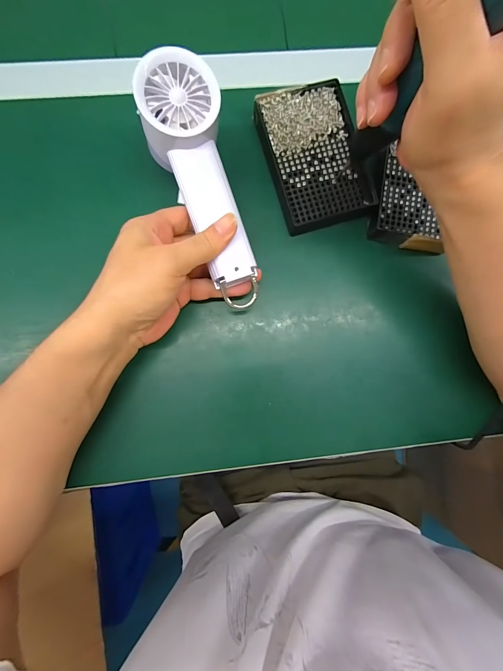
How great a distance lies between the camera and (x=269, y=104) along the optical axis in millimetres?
286

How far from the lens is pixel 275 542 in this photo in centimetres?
32.0

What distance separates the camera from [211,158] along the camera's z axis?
0.766 ft

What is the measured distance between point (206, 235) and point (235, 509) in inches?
14.60

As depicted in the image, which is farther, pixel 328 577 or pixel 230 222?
pixel 328 577

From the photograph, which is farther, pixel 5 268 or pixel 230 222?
pixel 5 268

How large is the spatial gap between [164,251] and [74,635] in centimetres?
47.2

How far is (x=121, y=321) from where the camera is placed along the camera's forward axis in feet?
0.660

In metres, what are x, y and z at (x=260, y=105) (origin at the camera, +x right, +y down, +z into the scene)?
(0.009, -0.228, 0.284)

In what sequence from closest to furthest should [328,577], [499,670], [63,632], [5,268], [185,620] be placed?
[499,670]
[185,620]
[328,577]
[5,268]
[63,632]

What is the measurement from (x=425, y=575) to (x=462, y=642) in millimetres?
60

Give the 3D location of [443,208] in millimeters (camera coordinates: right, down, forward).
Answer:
(138, -91, 206)

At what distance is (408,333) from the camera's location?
311 mm

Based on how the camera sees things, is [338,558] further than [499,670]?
Yes

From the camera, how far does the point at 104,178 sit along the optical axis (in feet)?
1.375

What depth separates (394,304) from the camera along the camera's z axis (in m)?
0.315

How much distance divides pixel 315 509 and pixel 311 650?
157 millimetres

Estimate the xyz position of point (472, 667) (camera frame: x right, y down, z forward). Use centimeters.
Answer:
(13.5, 20.3, 17.5)

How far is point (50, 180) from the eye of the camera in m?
0.356

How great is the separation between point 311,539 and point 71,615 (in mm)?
309

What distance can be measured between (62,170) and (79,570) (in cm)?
51.3

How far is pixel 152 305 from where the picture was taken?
0.205 metres

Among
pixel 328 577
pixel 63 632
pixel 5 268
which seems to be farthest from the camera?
pixel 63 632
